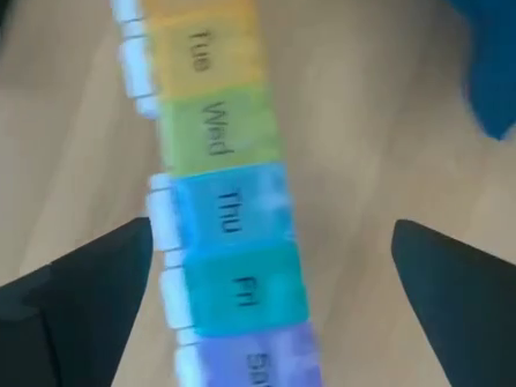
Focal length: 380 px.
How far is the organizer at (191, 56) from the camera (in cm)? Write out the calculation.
Actual size ~ 5.5 cm
Edge pixels: (150, 190), (283, 166)
Apparent size = sqrt((283 - 150)**2 + (190 - 166)**2) = 135 px
Distance from the camera = focal length * actual size / apparent size = 380 * 5.5 / 135 = 15.5 cm
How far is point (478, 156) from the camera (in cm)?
16.8
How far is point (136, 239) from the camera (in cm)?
9.7
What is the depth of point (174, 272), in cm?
15.3
